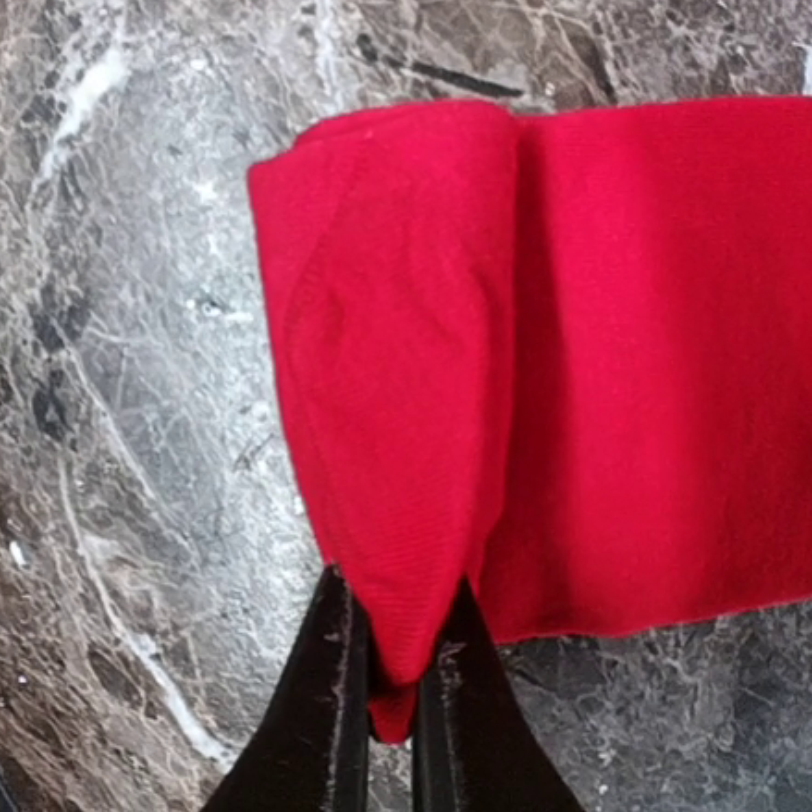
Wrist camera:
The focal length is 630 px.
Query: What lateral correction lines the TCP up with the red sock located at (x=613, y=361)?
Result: right by 1.2 inches
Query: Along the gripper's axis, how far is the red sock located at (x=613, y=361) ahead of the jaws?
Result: about 0.9 inches
